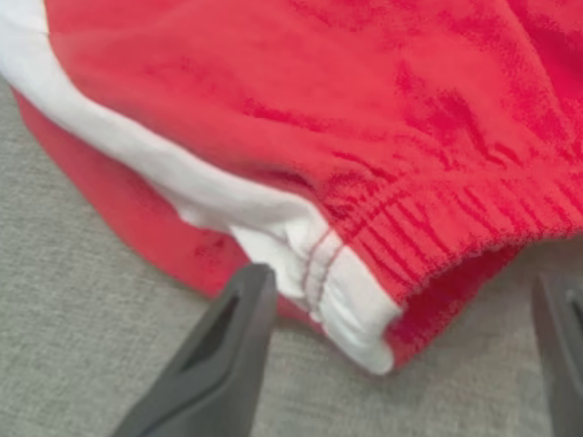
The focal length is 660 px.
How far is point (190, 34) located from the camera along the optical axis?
0.162m

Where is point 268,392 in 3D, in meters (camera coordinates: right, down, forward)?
(-0.004, 0.034, 0.130)

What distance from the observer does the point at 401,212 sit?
11.4 cm

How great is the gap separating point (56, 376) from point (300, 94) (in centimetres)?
8.1

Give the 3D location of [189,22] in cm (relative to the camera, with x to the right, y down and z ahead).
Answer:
(-2.4, -4.7, 16.7)

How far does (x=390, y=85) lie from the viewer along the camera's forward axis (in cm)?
14.6

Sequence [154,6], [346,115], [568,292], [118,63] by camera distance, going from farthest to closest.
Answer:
[154,6] → [118,63] → [346,115] → [568,292]

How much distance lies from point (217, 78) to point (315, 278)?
56 millimetres

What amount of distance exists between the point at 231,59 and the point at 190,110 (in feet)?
0.057

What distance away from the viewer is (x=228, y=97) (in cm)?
14.7

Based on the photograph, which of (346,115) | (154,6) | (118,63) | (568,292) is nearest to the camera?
(568,292)

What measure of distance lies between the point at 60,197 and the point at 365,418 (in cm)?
10.9

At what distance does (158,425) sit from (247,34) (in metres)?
0.106

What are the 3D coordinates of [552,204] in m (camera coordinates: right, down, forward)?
(0.049, -0.003, 0.118)

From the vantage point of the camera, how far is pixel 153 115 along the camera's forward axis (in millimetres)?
148

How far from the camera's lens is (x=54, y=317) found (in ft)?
0.530

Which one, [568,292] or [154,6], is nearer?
[568,292]

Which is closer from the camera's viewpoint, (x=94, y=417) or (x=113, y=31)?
(x=94, y=417)

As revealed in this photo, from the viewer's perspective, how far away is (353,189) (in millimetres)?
121

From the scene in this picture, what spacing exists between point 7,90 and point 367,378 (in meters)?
0.170

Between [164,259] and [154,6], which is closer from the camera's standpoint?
[164,259]

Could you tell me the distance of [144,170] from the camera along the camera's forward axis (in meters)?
0.149

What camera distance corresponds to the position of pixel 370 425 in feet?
0.389
